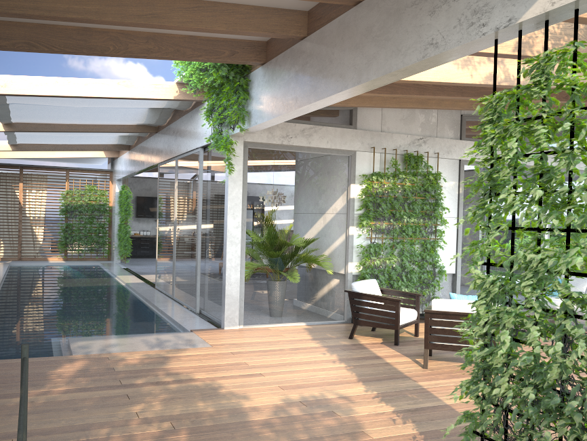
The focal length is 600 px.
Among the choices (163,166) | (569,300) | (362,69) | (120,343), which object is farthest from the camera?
(163,166)

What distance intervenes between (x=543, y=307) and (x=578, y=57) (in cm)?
136

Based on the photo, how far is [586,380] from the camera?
288 centimetres

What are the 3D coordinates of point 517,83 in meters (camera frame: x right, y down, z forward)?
(1.31, -0.80, 3.51)

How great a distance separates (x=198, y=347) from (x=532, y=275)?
4804mm

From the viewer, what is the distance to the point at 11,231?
19.7 m

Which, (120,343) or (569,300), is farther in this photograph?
(120,343)

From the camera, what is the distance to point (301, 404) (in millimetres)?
5086

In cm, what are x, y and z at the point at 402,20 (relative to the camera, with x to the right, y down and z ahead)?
(81, -149, 448)

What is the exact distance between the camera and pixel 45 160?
20.0 m

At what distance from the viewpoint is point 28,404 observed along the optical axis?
4.89 meters

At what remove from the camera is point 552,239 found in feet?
10.6

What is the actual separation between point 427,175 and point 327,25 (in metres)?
4.47

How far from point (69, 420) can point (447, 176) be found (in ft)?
23.7

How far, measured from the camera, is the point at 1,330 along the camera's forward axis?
837 centimetres

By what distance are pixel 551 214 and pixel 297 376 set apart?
346cm

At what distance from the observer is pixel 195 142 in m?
10.2

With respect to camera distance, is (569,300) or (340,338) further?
(340,338)

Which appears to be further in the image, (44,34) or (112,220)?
(112,220)

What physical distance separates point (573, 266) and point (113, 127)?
453 inches

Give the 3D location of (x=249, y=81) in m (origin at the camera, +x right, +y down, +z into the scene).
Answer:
(-0.56, -1.76, 7.66)

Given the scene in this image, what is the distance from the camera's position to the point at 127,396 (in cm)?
518

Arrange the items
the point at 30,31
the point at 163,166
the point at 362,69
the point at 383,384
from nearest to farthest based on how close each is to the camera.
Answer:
the point at 362,69
the point at 383,384
the point at 30,31
the point at 163,166
